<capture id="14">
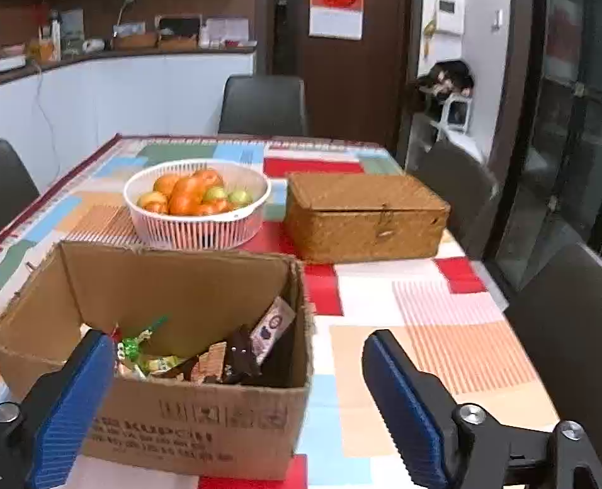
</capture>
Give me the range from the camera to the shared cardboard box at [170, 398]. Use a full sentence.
From the viewpoint of this photo, the shared cardboard box at [170, 398] is 0.213 metres away.
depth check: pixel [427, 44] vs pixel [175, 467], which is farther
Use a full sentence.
Between pixel [427, 44] and pixel [175, 467], the one lying at greater depth is pixel [427, 44].
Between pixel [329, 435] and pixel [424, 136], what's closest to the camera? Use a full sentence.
Looking at pixel [329, 435] and pixel [424, 136], what sits nearer the lens is pixel [329, 435].
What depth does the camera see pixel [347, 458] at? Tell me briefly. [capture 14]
The distance from the camera to pixel [347, 458] is 0.323 metres.
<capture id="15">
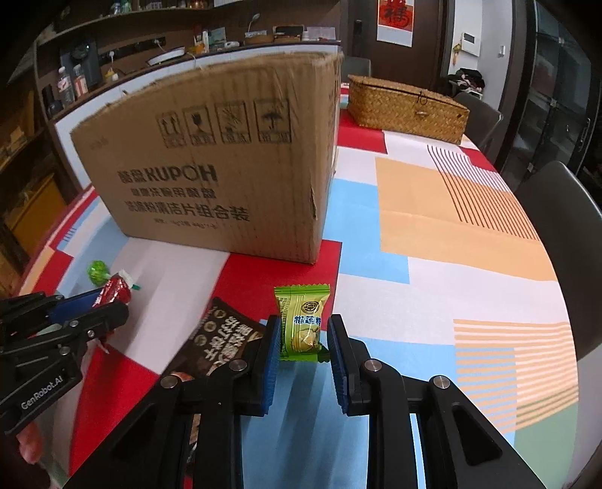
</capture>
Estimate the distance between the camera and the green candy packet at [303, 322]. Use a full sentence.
In this image, the depth of the green candy packet at [303, 322] is roughly 0.110 metres.
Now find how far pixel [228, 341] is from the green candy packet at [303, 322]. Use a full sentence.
The actual distance between the green candy packet at [303, 322] and pixel [228, 341] is close to 0.057 metres.
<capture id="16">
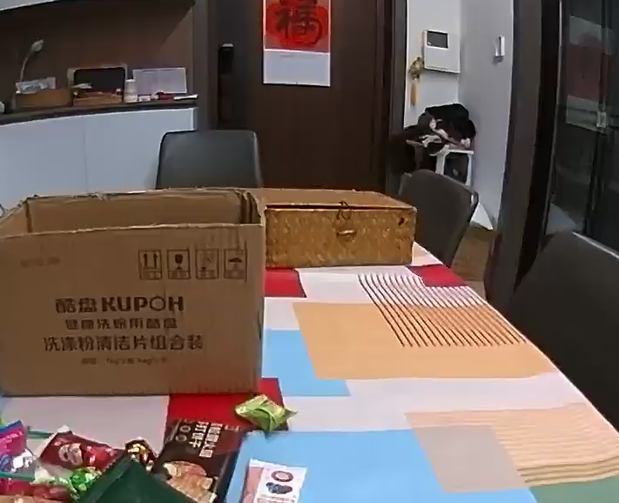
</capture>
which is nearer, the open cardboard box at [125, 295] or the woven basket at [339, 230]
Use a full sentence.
Of the two, the open cardboard box at [125, 295] and the woven basket at [339, 230], the one nearest the camera is the open cardboard box.
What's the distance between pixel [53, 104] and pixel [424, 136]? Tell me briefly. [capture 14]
As the crow flies, pixel [53, 104] to pixel [424, 136] is 1.998 metres.
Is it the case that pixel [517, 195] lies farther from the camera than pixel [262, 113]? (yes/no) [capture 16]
No.
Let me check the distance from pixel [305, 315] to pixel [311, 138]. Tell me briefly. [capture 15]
Between pixel [305, 315] and pixel [311, 138], the distance is 0.085 metres.
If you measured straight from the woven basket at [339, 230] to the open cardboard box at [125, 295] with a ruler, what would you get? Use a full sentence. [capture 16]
distance from the woven basket at [339, 230] to the open cardboard box at [125, 295] is roughly 0.445 metres
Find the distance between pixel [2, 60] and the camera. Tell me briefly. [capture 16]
Along the camera's viewing axis, pixel [2, 60] is 2.129 metres out.
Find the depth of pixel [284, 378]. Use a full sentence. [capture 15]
Relative to the camera, pixel [284, 378] sits at a depth of 0.133 metres.
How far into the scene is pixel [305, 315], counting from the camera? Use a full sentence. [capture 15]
From where the picture was taken, pixel [305, 315] is about 0.112 metres away.
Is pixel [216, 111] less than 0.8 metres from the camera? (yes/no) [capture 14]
No.
